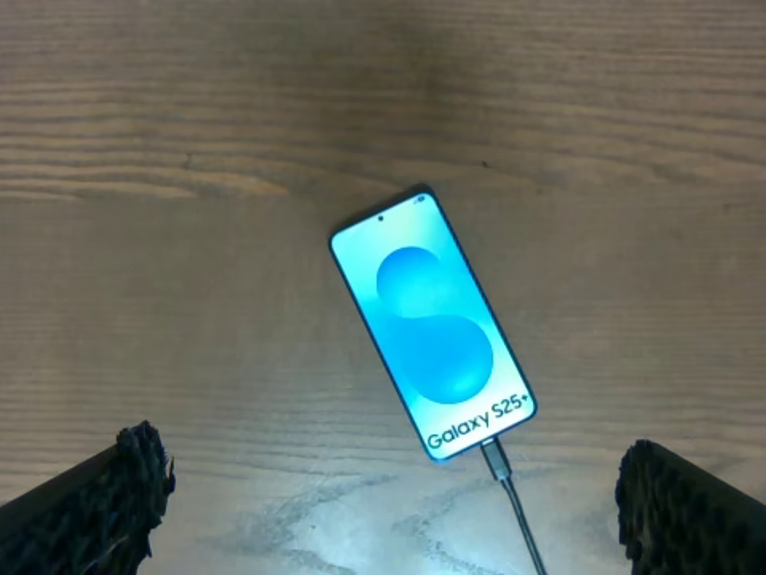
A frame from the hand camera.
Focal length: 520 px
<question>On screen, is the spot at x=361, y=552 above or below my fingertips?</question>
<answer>below</answer>
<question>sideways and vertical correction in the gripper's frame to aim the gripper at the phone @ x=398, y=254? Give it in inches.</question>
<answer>right: 0.1 inches and down: 2.1 inches</answer>
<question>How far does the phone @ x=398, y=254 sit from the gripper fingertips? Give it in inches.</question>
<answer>9.4 inches</answer>
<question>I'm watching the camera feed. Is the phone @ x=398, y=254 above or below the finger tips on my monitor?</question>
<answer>above</answer>
